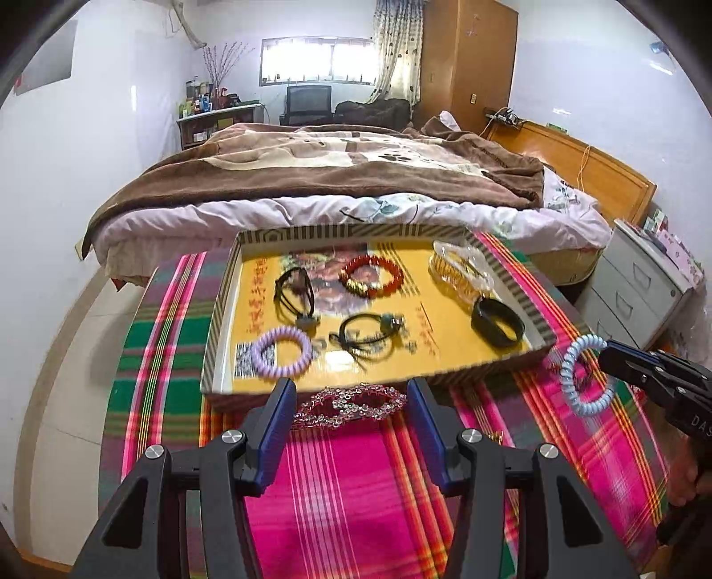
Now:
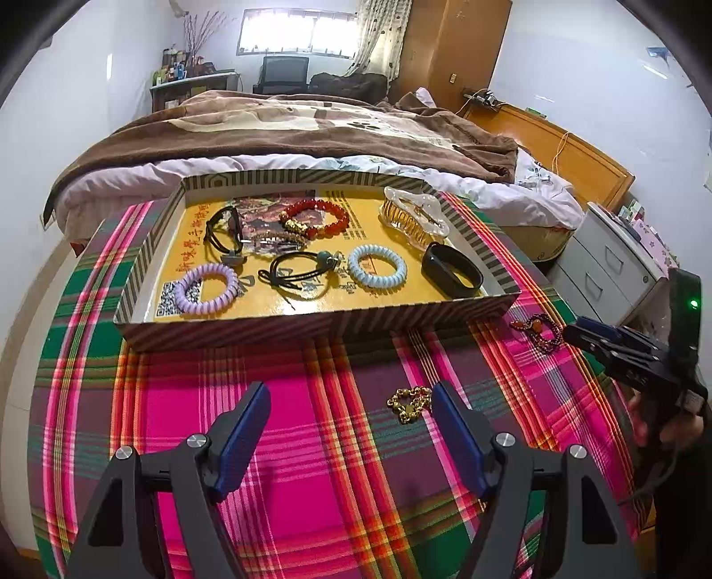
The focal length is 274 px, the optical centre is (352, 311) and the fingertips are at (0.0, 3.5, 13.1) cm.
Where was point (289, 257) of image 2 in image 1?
[355, 319]
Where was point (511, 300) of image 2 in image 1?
[549, 348]
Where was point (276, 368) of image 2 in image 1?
[354, 423]
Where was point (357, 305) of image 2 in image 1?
[419, 364]
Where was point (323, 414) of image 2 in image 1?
[396, 461]
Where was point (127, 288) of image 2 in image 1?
[207, 354]
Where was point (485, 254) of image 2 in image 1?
[525, 303]
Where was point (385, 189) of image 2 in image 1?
[434, 244]
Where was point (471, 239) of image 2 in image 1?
[512, 288]
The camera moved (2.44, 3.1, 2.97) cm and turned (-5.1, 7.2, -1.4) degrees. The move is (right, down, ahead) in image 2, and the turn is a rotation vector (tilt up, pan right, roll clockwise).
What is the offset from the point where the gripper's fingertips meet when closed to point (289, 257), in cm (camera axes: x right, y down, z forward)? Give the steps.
Same point in image 1: (355, 319)
Lens distortion: small
With the camera's turn undone = (355, 319) rotated by (5.1, -7.2, 1.4) degrees = (320, 294)
Parallax in y = 294 - 257 = 37 px
Pixels from centre = 294 - 311 = -17 px
Depth = (focal length * move down - pixels from centre * move ahead) / parallax = (274 * 3.1 - (-17) * 2.97) / 37 = (849.4 - (-50.49)) / 37 = 899.89 / 37 = 24.3 cm
Right of the camera ~ -5.8 cm
Down from the camera ~ -4.9 cm
Offset = (right, down, depth) - fingertips = (-5.8, -4.9, 24.3) - (0.0, 3.5, 13.1) = (-5.8, -8.4, 11.2) cm
If I closed now, would that point be between the fingertips? no
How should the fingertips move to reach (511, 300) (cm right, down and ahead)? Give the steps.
Same point in image 1: (549, 348)
Lens distortion: too large to triangulate
Depth by eye ~ 22.1 cm
Right of the camera ~ 14.5 cm
Down from the camera ~ -1.0 cm
Offset = (right, down, depth) - fingertips = (14.5, -1.0, 22.1) - (0.0, 3.5, 13.1) = (14.5, -4.5, 9.0) cm
If I closed now, would that point be between the fingertips? no
